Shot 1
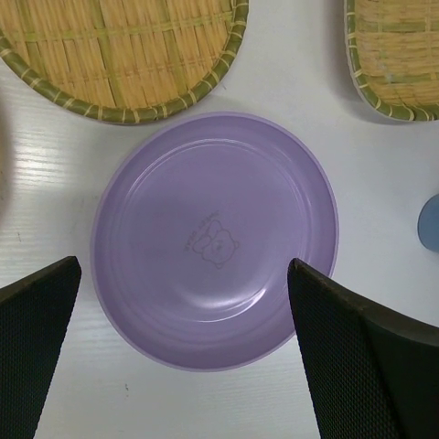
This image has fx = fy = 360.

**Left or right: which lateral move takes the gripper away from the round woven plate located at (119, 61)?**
right

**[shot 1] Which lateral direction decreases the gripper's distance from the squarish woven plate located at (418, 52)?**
right

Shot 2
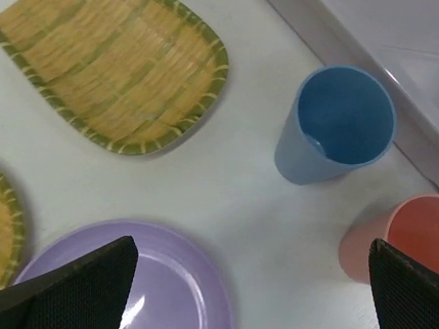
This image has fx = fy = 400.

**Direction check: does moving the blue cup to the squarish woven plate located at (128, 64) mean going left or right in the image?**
left

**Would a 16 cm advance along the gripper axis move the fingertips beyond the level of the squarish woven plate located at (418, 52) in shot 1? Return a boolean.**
false

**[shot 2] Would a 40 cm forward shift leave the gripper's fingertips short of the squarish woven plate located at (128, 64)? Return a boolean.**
false

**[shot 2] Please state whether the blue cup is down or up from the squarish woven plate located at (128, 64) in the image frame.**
down

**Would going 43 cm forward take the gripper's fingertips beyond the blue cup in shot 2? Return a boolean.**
true

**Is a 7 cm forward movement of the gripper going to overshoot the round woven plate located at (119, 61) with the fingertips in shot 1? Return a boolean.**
false

